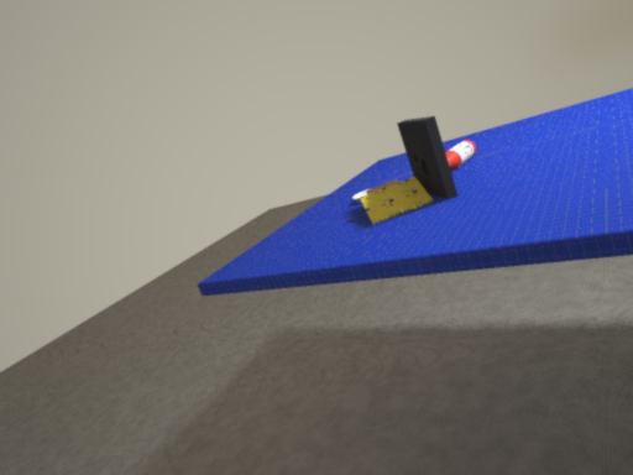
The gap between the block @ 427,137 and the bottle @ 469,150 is 58 mm.
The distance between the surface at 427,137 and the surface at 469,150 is 308 mm.
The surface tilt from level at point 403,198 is 22°.
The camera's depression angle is 14°.
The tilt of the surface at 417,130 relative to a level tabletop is 90°.
